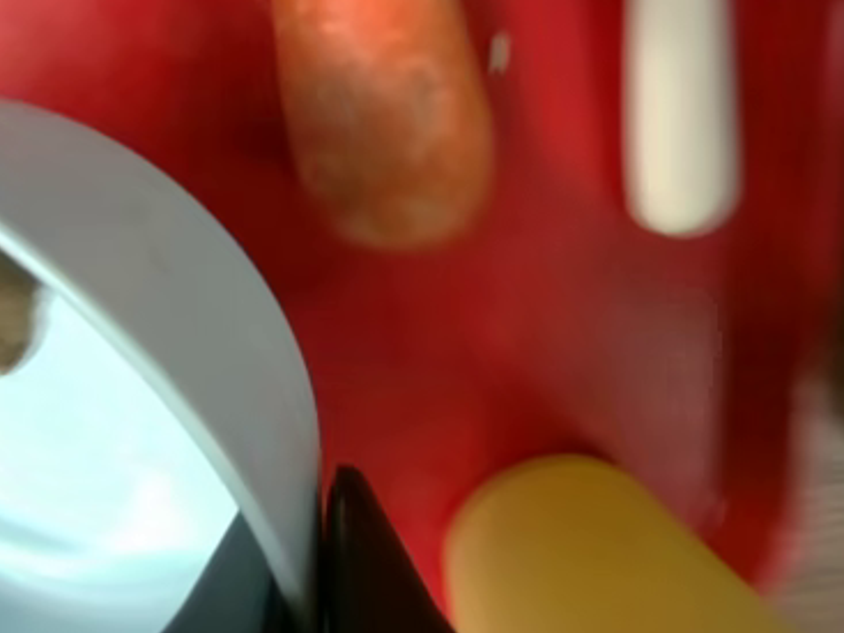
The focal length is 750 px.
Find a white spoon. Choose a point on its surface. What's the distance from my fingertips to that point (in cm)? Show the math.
Where the fingertips would meet: at (312, 503), depth: about 9.5 cm
White spoon: at (677, 31), depth: about 14.6 cm
Forward = object depth - fingertip depth = 14.6 - 9.5 = 5.1 cm
Right of the fingertips: about 7.1 cm
Down from the fingertips: about -7.5 cm
Distance = sqrt(forward^2 + right^2 + down^2) = sqrt(5.1^2 + 7.1^2 + (-7.5)^2) = 11.5 cm
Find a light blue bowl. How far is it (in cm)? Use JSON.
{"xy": [42, 491], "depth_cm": 13.5}
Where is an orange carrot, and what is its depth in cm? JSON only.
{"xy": [373, 31], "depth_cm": 11.9}
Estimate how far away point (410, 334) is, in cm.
17.6
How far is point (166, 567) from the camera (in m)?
0.134
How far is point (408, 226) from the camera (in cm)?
13.0
